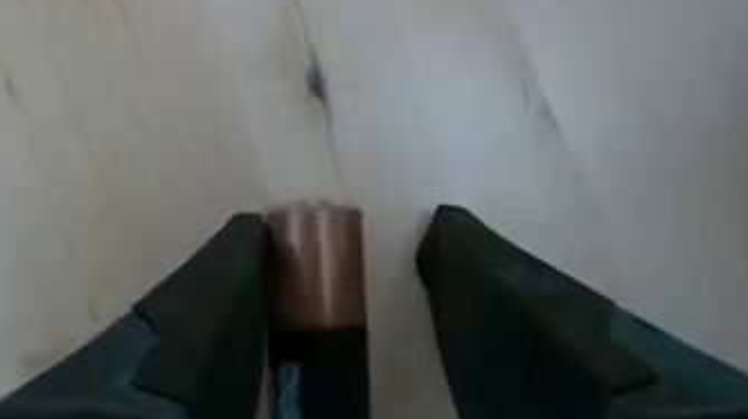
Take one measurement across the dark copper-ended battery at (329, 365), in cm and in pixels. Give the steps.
True size ≈ 1.2 cm
Edge pixels: (271, 368), (368, 364)
Size in pixels = √((368 - 271)² + (368 - 364)²) = 97 px
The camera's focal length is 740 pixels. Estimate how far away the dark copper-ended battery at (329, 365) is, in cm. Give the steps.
Depth = focal length × true size / size in pixels = 740 × 1.2 / 97 = 9.2 cm
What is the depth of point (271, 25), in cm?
10.2
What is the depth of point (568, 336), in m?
0.07
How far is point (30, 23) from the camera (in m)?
0.10
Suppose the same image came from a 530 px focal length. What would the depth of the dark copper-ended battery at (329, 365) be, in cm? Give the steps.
Depth = focal length × true size / size in pixels = 530 × 1.2 / 97 = 6.6 cm
